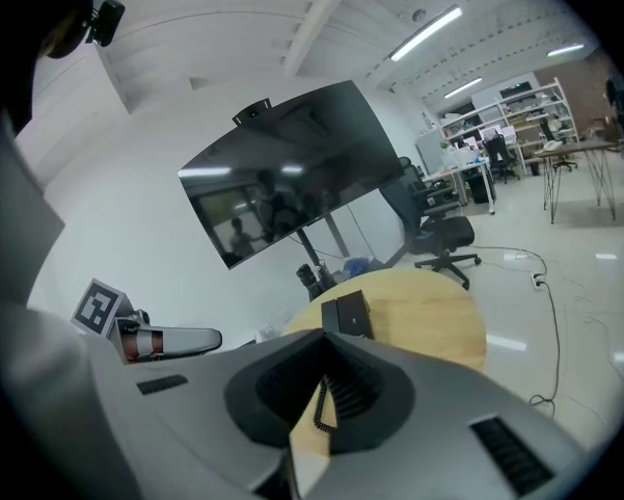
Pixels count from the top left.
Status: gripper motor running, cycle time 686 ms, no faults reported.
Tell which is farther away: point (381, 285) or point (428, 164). point (428, 164)
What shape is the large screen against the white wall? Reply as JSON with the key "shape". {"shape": "rectangular"}
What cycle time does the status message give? The status message gives a cycle time of 686 ms.
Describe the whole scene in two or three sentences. A wide-angle view looks over a grey gripper towards a light wooden table with a dark box on it, in a white-walled office or workshop. A large dark screen on a stand is behind the table, with a black office chair beside it. Further back there are desks, more chairs and shelves full of items under ceiling lights.
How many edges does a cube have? A cube has 12 edges.
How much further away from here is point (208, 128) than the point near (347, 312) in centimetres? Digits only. 60.5
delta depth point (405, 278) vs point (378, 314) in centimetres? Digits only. 6.5
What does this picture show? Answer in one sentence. It shows a gripper's view of an indoor workspace with a wooden table, a big screen, office chairs, desks and shelving.
